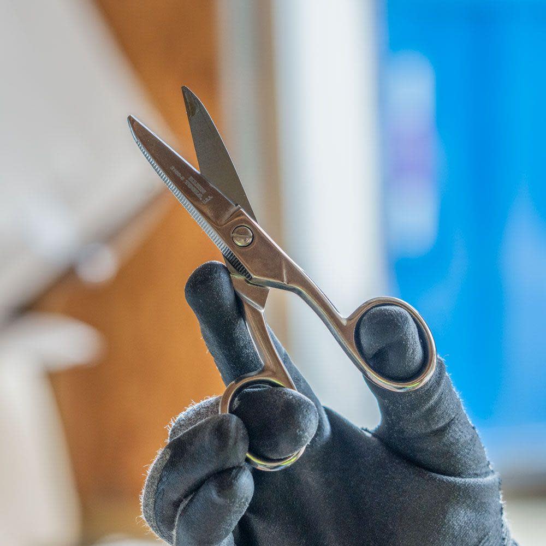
the scissors @ (x=256, y=261) overall length = 5.6 inches.
the serrated blade @ (x=188, y=188) tip-to-tip length = 3.0 inches.
depth to the scissor handle @ (x=260, y=378) = 13.0 inches.
